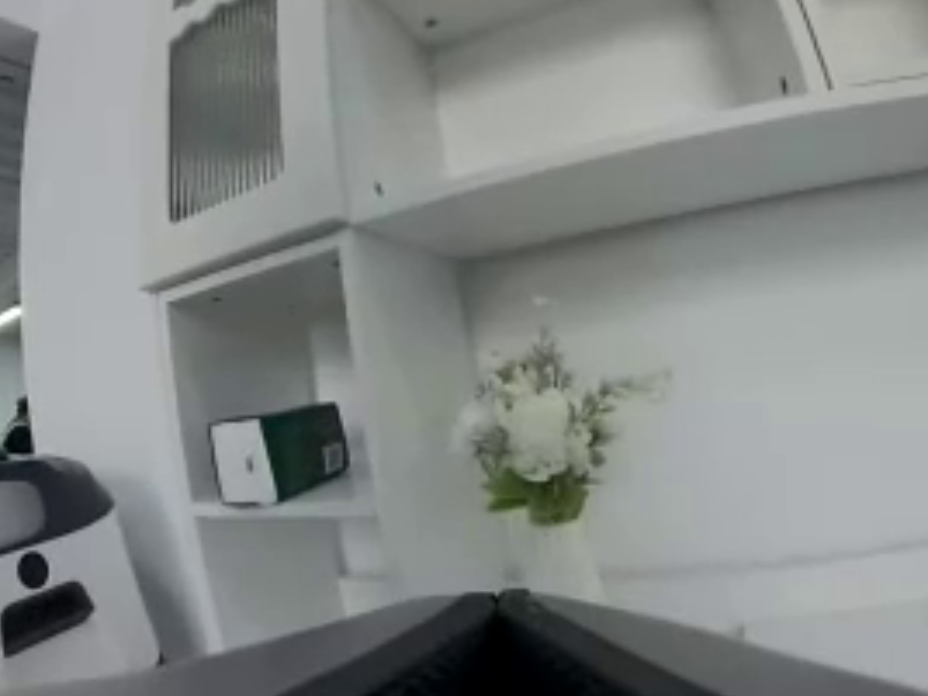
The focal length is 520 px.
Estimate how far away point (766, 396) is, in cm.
54.7
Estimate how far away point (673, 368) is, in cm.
58.3
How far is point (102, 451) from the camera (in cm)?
96.4
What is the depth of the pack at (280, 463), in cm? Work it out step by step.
Physical span ≈ 8.5 cm
Endpoints: (271, 414), (288, 499)
Span in pixels = √((288 - 271)² + (499 - 414)²) = 87 px
Depth = focal length · physical span / span in pixels = 520 · 8.5 / 87 = 50.8 cm
